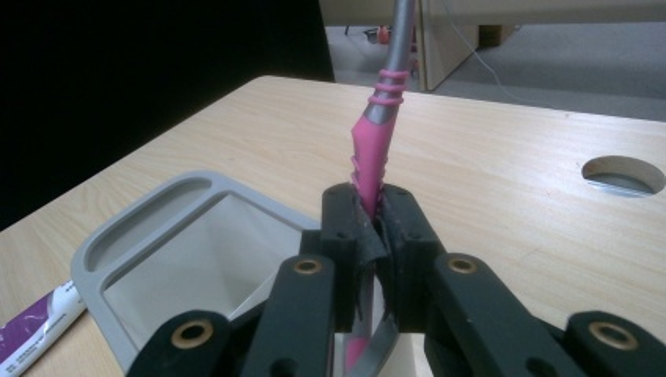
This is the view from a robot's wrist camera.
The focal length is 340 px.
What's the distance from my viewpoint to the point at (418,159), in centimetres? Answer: 33.2 centimetres
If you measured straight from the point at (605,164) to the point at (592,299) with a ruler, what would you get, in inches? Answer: 5.4 inches
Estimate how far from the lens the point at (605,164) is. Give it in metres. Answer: 0.278 metres
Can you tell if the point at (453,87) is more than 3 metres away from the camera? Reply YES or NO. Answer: NO
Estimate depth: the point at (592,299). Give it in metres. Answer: 0.197 metres
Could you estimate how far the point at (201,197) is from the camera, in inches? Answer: 6.6 inches
